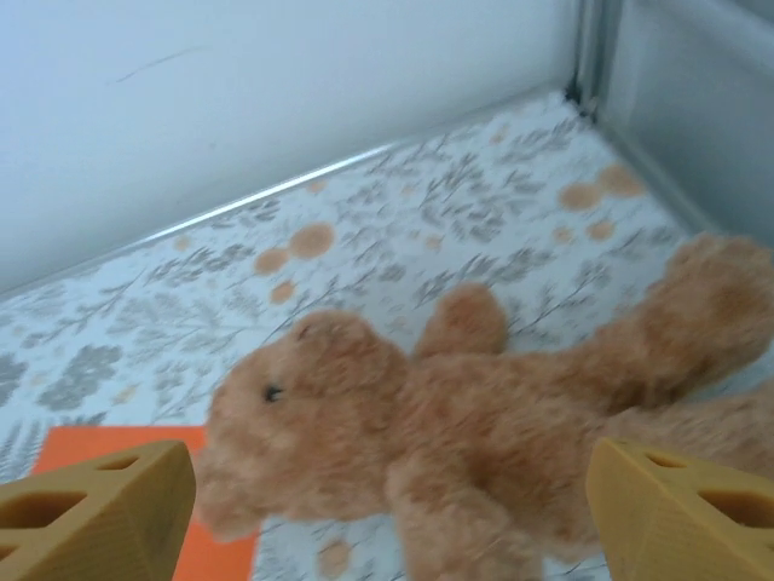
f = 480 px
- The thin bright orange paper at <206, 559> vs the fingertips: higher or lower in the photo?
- In the photo, the thin bright orange paper at <206, 559> appears lower than the fingertips.
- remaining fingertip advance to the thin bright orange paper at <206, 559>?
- About 4.6 in.
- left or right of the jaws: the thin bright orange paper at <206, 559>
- The answer is left.
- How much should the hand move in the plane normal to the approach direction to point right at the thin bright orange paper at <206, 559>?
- Move 4.4 in left and 8.1 in down.
